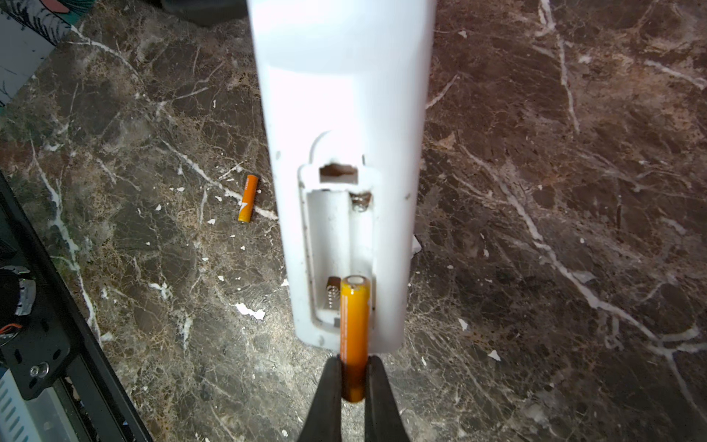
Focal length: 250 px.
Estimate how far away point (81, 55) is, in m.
0.338
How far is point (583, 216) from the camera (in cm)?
18.6
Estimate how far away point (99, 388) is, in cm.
24.3
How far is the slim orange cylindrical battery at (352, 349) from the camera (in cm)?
8.3
